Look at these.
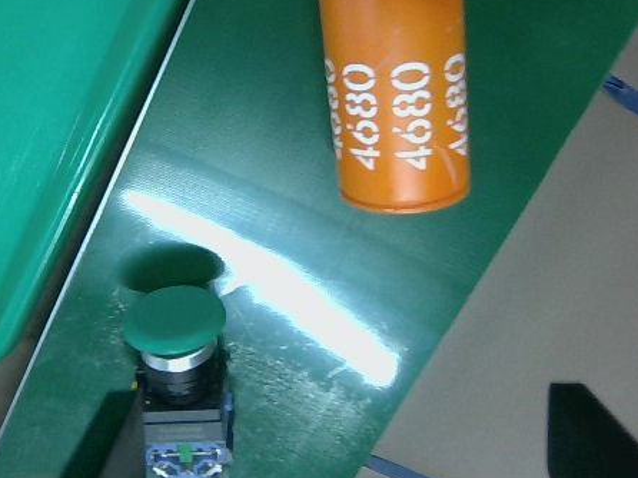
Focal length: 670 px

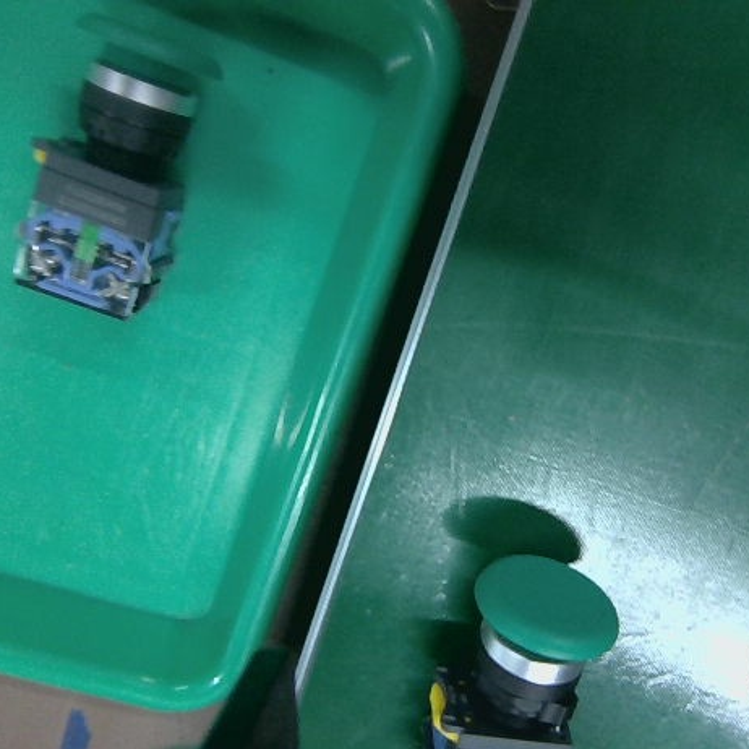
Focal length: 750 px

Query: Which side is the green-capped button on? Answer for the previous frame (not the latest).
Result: left
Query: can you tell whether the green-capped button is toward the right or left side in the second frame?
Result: right
